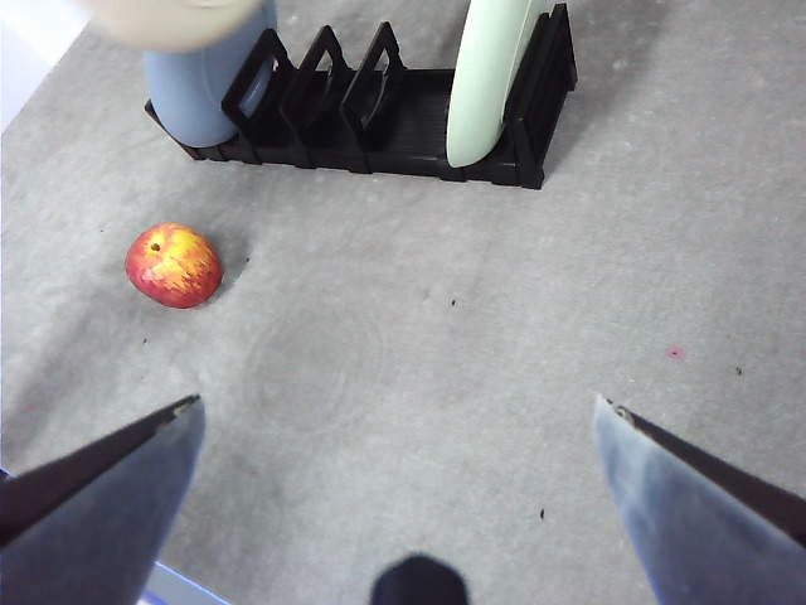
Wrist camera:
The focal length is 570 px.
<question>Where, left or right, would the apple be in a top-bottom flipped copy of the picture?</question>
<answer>Left.</answer>
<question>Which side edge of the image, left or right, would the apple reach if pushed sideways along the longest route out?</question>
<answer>Right.</answer>
